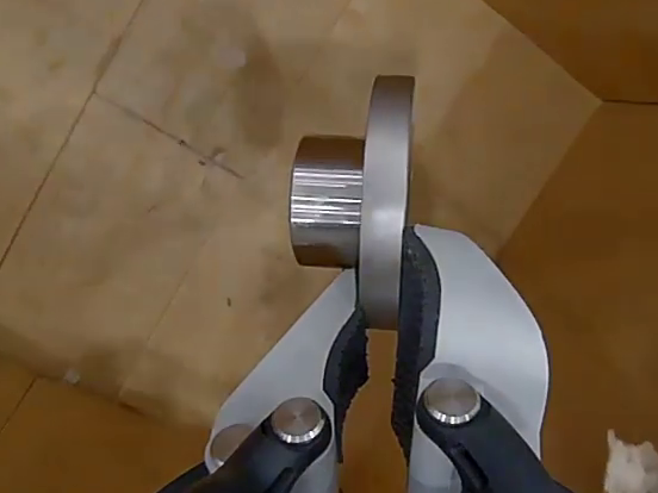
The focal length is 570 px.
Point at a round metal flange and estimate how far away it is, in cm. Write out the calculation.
Pixel: (389, 120)
Edge pixels: (378, 326), (392, 77)
Apparent span = √((392 − 378)² + (326 − 77)²) = 249 px
Real span ≈ 5.4 cm
Depth = focal length × real span ÷ apparent span = 570 × 5.4 ÷ 249 = 12.4 cm
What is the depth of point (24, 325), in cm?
21.7
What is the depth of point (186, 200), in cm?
21.9
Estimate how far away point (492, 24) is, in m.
0.23
